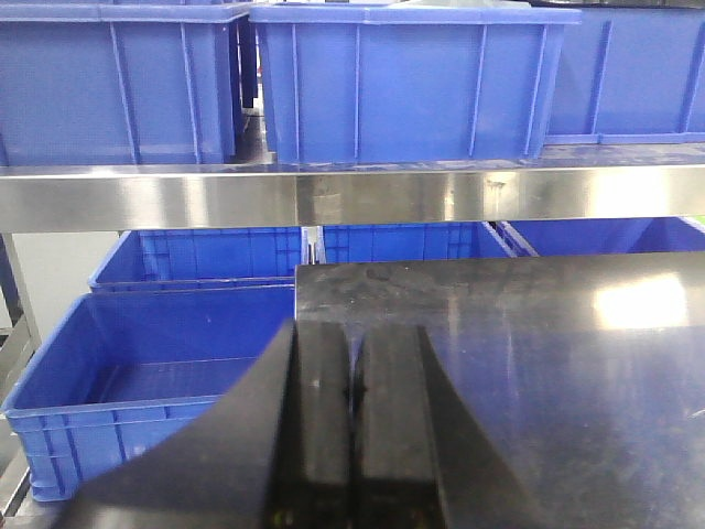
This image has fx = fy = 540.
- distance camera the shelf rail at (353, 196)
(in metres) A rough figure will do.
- Close to 0.60 m.
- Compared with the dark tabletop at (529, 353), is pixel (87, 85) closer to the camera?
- Nope
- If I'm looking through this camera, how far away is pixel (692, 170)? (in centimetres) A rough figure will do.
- Maybe 67 cm.
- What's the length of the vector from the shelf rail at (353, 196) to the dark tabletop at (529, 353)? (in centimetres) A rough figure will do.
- 24 cm
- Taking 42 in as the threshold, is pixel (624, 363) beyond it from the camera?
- Nope
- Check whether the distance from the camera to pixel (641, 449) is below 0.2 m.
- Nope
